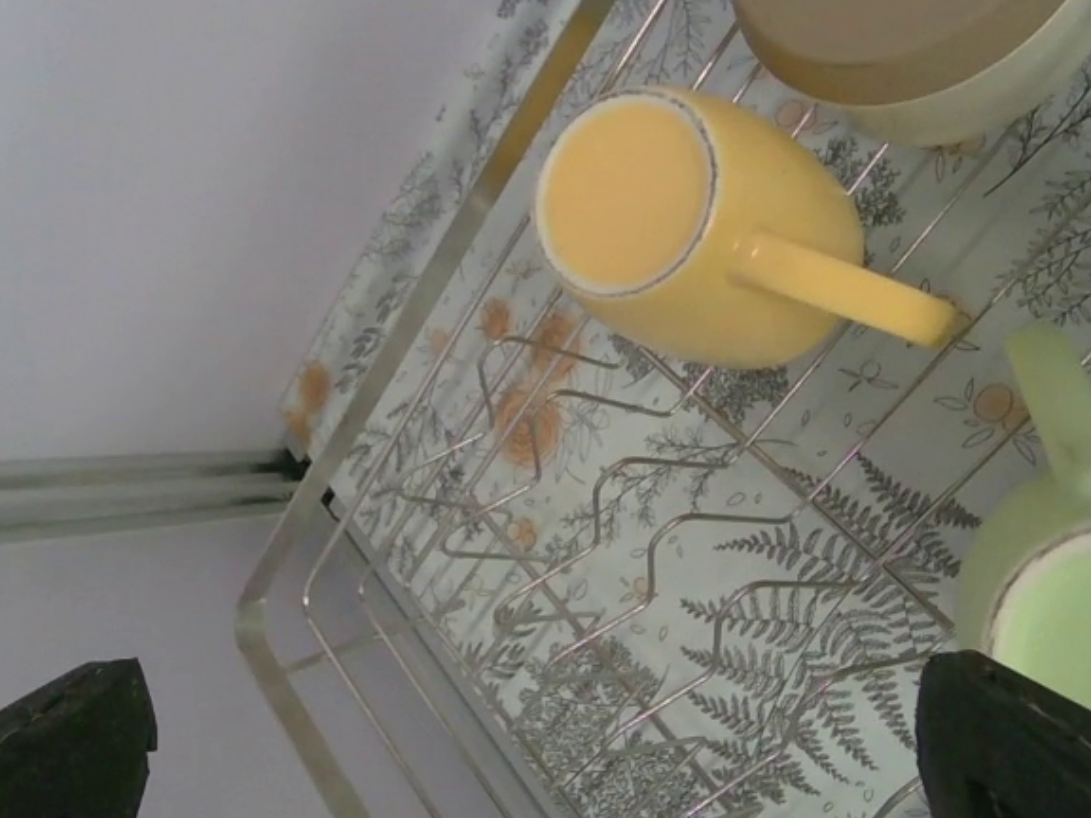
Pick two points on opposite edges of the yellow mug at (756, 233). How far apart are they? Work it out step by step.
True span ≈ 7.8 cm
Endpoints: (637, 344), (826, 169)
Apparent span = √((826 - 637)² + (344 - 169)²) = 258 px
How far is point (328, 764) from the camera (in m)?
0.323
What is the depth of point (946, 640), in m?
0.284
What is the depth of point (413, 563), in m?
0.438
